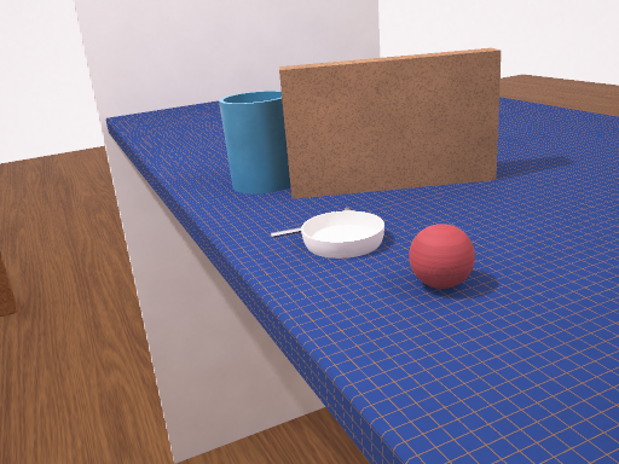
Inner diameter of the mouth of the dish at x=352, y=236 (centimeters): 6.4cm
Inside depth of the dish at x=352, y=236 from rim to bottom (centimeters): 1.2cm
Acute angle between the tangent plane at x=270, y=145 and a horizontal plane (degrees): 89°
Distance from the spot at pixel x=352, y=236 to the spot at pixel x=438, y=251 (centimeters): 12.0cm
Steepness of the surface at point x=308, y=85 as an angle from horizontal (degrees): 90°
